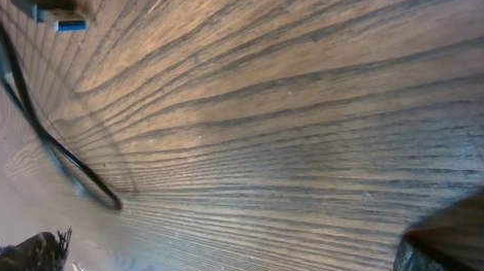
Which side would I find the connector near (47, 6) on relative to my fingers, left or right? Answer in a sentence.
Relative to the gripper, the connector near (47, 6) is on the left.

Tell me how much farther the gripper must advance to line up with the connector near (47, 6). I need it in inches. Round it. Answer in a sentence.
The gripper's remaining advance to be level with the connector near (47, 6) is 3 in.

